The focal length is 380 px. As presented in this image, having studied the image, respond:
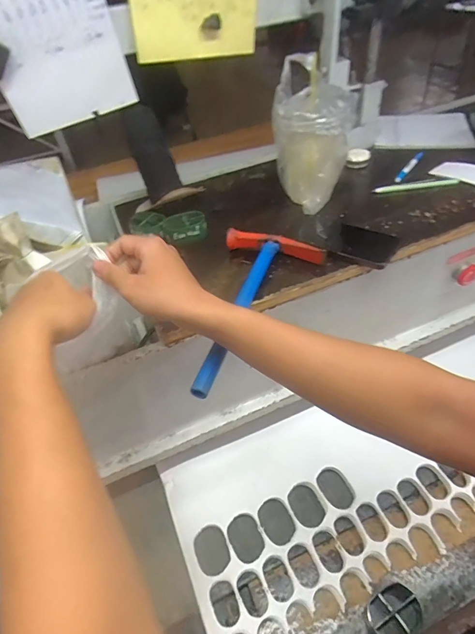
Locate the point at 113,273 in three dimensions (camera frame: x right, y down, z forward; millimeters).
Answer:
(-126, -44, 387)

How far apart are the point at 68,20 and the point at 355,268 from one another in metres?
0.556

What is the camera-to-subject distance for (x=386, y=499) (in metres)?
0.610

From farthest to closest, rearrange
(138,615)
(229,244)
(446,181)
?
(446,181) → (229,244) → (138,615)

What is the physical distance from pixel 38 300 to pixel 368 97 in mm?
741

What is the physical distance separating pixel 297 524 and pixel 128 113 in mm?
738

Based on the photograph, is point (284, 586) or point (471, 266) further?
point (471, 266)

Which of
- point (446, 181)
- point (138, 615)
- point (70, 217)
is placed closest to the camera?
point (138, 615)

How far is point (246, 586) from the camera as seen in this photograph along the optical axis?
1.825 feet

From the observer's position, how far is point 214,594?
54.2 centimetres

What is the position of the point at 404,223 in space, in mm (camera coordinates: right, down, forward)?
(264, -147, 603)

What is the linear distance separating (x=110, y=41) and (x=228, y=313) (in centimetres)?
51.8

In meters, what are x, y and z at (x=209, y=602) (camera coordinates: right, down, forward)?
(-0.039, 0.396, 0.530)

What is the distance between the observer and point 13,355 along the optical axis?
27.9cm

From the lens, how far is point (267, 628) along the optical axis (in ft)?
1.673

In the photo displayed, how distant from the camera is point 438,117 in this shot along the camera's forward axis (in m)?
0.841

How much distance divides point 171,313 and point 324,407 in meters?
0.173

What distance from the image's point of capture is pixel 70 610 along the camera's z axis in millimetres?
199

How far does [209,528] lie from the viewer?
1.998ft

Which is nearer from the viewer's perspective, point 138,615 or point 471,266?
point 138,615

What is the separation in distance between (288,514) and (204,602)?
0.169m

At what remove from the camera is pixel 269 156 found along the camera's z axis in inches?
33.17

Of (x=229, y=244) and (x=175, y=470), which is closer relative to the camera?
(x=229, y=244)
